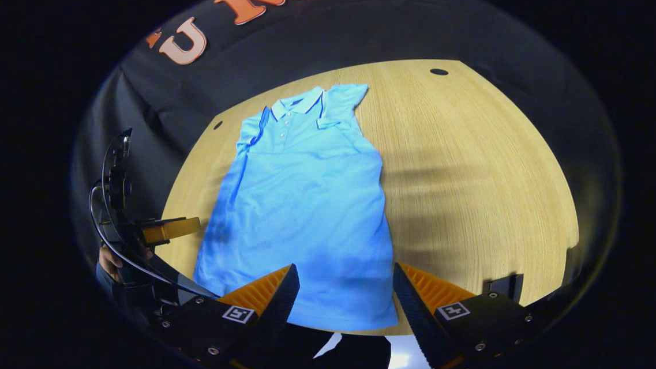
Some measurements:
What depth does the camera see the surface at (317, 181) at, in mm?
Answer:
Roughly 276mm.
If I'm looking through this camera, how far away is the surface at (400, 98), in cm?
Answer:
It's about 33.0cm away.
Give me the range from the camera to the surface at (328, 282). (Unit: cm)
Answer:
Roughly 19.3cm.
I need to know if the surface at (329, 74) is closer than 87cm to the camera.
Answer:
Yes.
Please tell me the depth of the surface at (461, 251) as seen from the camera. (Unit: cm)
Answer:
15.8cm from the camera.
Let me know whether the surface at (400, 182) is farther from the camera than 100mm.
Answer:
Yes.
